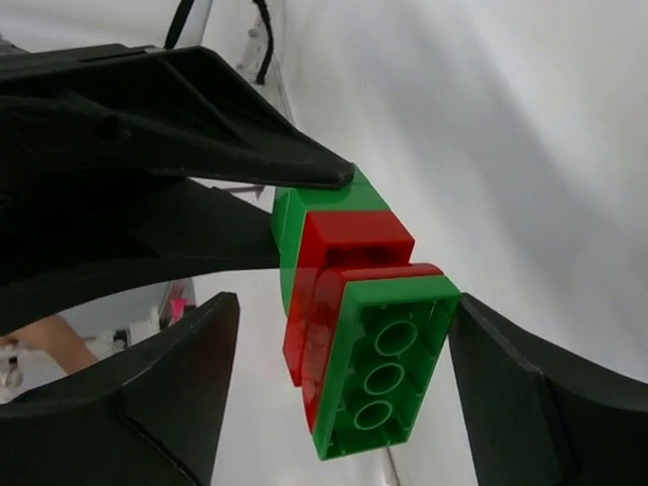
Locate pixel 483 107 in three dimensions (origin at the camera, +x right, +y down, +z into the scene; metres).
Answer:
(0.101, -0.085, 0.300)

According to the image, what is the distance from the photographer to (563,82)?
9.80 inches

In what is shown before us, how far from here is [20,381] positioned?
3.547ft

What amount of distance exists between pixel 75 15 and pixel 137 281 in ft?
2.503

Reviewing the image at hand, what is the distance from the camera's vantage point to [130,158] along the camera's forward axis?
149 mm

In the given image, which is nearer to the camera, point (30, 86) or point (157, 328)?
point (30, 86)

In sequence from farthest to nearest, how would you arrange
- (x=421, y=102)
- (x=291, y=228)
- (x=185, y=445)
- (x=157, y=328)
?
1. (x=157, y=328)
2. (x=421, y=102)
3. (x=291, y=228)
4. (x=185, y=445)

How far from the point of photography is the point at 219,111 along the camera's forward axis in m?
0.169

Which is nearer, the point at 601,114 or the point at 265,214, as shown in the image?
the point at 265,214

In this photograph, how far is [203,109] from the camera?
168 mm

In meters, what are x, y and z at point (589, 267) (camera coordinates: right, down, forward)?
(0.135, 0.012, 0.238)

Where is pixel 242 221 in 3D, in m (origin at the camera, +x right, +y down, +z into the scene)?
(-0.033, -0.009, 0.202)

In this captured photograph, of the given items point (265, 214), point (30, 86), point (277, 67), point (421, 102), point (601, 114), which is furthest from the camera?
point (277, 67)

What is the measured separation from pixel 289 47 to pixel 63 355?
2.735ft

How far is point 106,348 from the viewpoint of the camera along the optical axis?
116.1 cm

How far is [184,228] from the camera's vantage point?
0.629 feet

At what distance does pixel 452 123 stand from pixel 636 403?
0.283 m

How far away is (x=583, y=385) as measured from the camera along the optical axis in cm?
7.6

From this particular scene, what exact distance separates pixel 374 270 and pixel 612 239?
0.516 ft

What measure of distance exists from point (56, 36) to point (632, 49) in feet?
2.710

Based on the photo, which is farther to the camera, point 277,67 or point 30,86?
point 277,67

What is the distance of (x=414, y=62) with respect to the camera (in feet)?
1.176

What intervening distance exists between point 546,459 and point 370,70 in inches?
15.00
